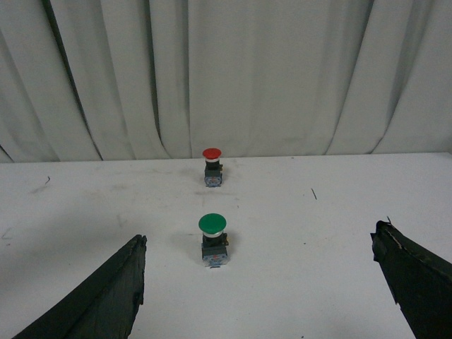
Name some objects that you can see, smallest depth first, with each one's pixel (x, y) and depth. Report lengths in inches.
1. green push button: [213, 223], 15.1 in
2. red push button: [208, 153], 22.3 in
3. gray curtain: [80, 80], 22.5 in

